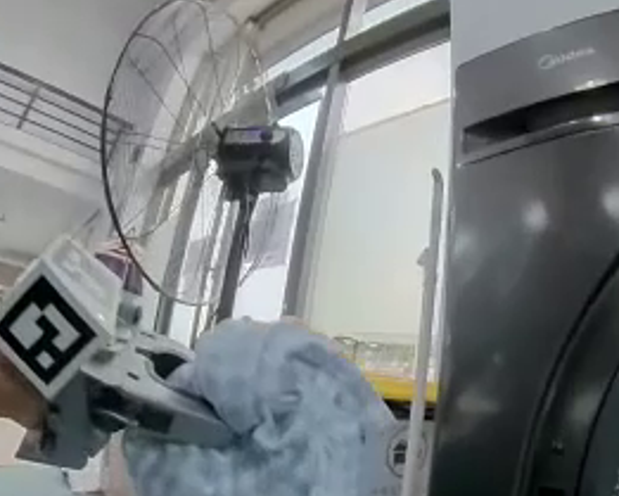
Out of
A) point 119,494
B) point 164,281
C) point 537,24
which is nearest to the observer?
point 119,494

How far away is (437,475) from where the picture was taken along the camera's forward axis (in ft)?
0.684

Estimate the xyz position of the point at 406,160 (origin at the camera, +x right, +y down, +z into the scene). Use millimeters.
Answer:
(483, -457, 1795)

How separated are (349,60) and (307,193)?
39.65 inches

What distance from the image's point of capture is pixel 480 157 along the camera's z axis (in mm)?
275

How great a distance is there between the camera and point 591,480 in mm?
141

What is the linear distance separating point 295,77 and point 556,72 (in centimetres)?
277.2

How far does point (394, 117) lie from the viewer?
77.91 inches

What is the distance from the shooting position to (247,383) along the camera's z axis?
0.241 meters

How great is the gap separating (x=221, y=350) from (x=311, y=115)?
2.504 m

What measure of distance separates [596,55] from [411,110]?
5.994 ft

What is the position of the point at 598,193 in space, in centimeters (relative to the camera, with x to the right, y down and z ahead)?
(18.4, -4.5, 19.2)

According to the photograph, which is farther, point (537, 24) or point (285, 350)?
point (537, 24)

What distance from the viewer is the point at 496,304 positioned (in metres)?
0.223

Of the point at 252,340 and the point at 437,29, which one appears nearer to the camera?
the point at 252,340

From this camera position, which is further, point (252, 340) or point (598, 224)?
point (252, 340)

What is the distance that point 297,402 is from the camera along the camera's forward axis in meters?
0.234

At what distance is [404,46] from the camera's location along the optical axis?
2099 millimetres

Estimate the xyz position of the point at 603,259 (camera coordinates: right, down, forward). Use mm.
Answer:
(179, -1, 179)

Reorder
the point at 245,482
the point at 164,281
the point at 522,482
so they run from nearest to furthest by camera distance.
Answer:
the point at 522,482 < the point at 245,482 < the point at 164,281

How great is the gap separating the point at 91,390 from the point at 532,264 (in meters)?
0.313

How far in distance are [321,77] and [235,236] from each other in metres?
2.062

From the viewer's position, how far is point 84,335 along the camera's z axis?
0.652 ft
